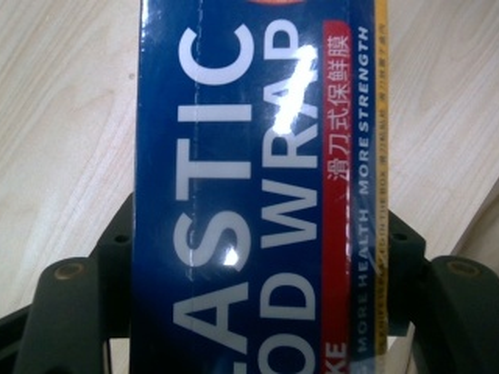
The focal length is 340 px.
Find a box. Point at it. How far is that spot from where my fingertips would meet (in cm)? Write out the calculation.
Where the fingertips would meet: pixel (242, 209), depth ~ 11.4 cm
Box: pixel (258, 170), depth ~ 6.7 cm
Ahead = object depth - fingertip depth = 6.7 - 11.4 = -4.7 cm
Right of the fingertips ~ -0.1 cm
Down from the fingertips ~ -1.1 cm
Straight-line distance = sqrt(ahead**2 + right**2 + down**2) = sqrt((-4.7)**2 + (-0.1)**2 + (-1.1)**2) = 4.8 cm
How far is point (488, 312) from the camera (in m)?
0.058
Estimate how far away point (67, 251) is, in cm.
19.8
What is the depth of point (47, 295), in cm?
6.4
